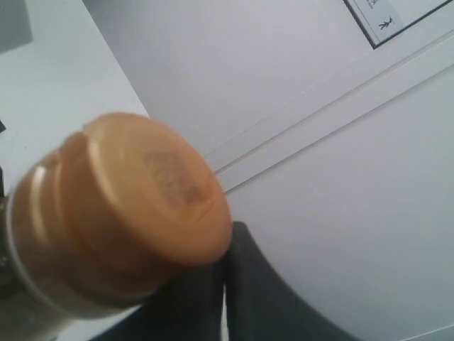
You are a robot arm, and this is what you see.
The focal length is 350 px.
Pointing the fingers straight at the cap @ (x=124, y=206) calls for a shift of 2.0 centimetres to the left and 3.8 centimetres up.
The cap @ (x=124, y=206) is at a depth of 6.9 centimetres.
